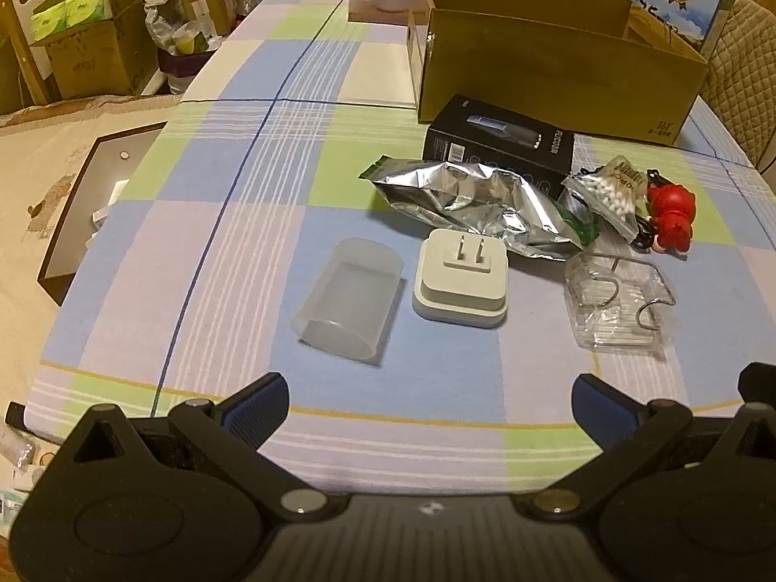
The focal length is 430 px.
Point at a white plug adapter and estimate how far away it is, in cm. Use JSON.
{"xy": [461, 276], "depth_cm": 28.1}
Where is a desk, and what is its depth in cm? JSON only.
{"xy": [240, 229], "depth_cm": 32.0}
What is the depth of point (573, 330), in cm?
29.8
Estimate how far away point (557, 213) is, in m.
0.313
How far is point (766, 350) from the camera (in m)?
0.304
